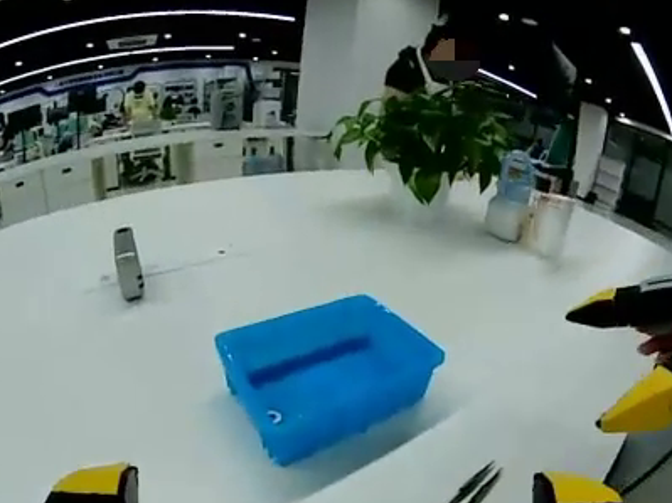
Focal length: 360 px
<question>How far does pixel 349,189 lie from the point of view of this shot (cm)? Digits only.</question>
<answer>100.1</answer>
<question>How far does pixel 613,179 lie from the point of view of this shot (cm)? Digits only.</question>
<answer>378.5</answer>
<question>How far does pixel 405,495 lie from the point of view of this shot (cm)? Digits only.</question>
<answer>21.2</answer>
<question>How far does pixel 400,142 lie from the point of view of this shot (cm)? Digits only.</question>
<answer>69.7</answer>
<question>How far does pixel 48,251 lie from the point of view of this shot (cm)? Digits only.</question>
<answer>54.9</answer>
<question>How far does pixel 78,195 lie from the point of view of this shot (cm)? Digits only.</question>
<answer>191.8</answer>
